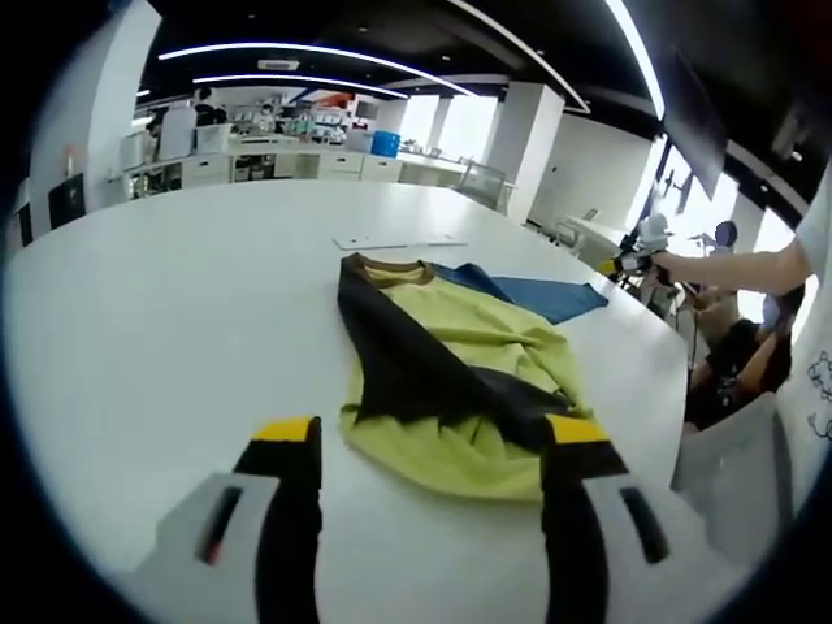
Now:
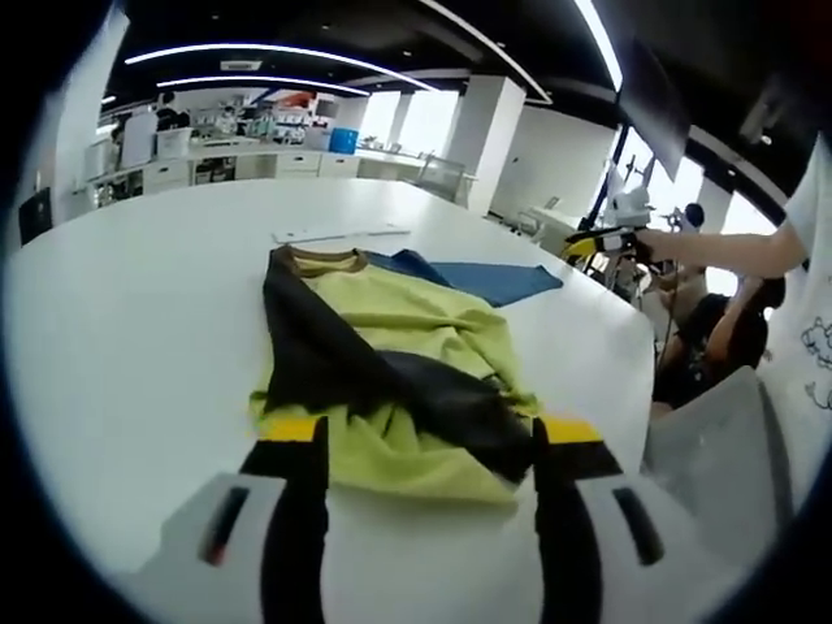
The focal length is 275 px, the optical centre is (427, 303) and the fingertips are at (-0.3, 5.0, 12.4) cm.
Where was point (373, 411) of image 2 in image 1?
[460, 423]
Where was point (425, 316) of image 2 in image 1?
[495, 332]
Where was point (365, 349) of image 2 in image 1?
[457, 364]
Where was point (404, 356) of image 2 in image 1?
[488, 372]
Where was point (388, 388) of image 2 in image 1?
[476, 401]
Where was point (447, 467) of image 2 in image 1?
[529, 474]
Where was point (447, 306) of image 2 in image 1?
[513, 322]
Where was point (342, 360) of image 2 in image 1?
[428, 374]
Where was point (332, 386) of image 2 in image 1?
[422, 399]
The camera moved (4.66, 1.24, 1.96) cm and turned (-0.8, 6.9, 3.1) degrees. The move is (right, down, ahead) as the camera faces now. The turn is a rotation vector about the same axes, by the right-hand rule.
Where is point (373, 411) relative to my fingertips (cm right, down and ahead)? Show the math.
Same point in image 1: (460, 423)
Lens distortion: too large to triangulate
Depth by eye ≈ 19.1 cm
Right of the camera ≈ -4.0 cm
Down from the camera ≈ 8.0 cm
Offset = (right, down, depth) − fingertips = (-4.0, 8.0, 19.1) − (-0.3, 5.0, 12.4) = (-3.7, 3.0, 6.7) cm
Is that point where the fingertips would close? no
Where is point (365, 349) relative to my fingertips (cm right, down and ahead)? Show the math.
Same point in image 1: (457, 364)
Lens distortion: small
Without the rotation = (457, 364) rotated by (0.8, -6.9, -3.1) degrees = (427, 359)
Shift in x = 427 − 365 = 62 px
Pixels from centre = 427 − 427 = 0 px
Depth = (focal length × move right − pixels from centre × move ahead) / shift = (275 × 4.66 − 0 × 1.96) / 62 = (1281.5 − 0) / 62 = 1281.5 / 62 = 20.7 cm
Right of the camera ≈ -4.8 cm
Down from the camera ≈ 3.5 cm
Offset = (right, down, depth) − fingertips = (-4.8, 3.5, 20.7) − (-0.3, 5.0, 12.4) = (-4.5, -1.5, 8.3) cm
Is that point where the fingertips would close? no
